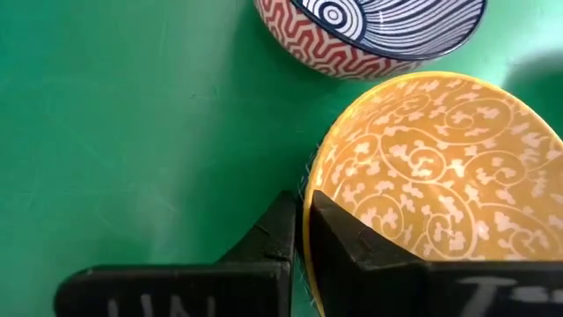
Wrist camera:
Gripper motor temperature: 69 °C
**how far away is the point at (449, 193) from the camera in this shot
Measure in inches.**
5.8

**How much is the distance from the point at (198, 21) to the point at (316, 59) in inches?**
3.0

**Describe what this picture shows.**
A black gripper is at the rim of a yellow-orange bowl with a white floral vine pattern, near another patterned bowl on a green surface.

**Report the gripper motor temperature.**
69 °C

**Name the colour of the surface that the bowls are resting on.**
Green

